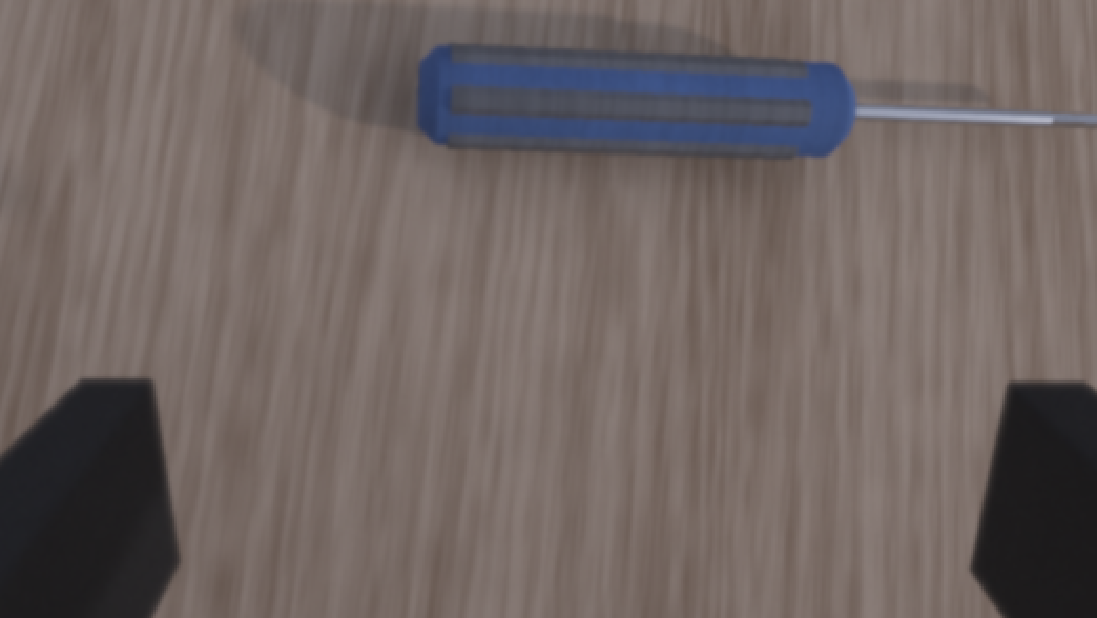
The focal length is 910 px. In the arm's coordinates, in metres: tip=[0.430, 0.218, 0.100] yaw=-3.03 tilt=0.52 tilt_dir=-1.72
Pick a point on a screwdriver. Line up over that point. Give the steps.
Screwdriver: at (660, 104)
Spot straight below the gripper: (495, 440)
Offset right in the image ≈ 0.025 m
Offset up in the image ≈ 0.056 m
Image right, in the arm's axes = (cos(yaw), sin(yaw)) = (cos(-3.03), sin(-3.03)) = (-0.994, -0.111)
Image up, in the arm's axes = (-sin(yaw), cos(yaw)) = (0.111, -0.994)
Move = offset right * image right + offset up * image up = 0.025 * (-0.994, -0.111) + 0.056 * (0.111, -0.994) = (-0.019, -0.058) m
Target = tip + move = (0.430, 0.218) + (-0.019, -0.058) = (0.411, 0.160) m
Length of the move = sqrt((-0.019)^2 + (-0.058)^2) = 0.061 m
Lined up to begin with (within 0.02 m)? 0.061 >= 0.02, so no
